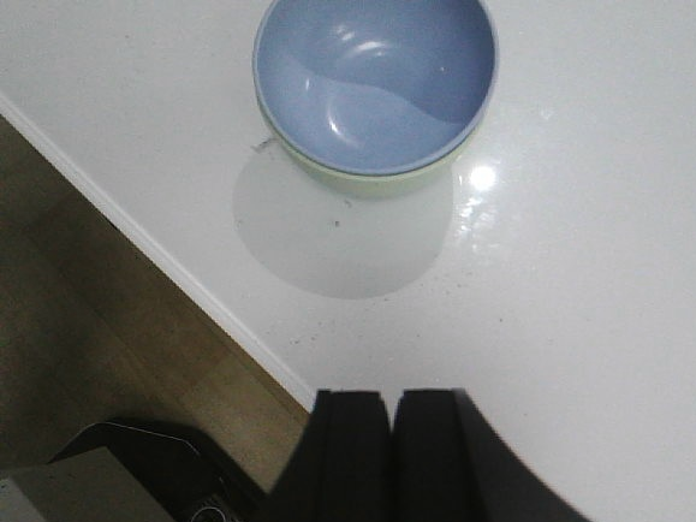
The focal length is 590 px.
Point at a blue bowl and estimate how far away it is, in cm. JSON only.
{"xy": [373, 87], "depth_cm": 38.4}
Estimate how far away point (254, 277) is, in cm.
35.8
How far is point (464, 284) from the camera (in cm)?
36.0
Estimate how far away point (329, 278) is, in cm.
36.0
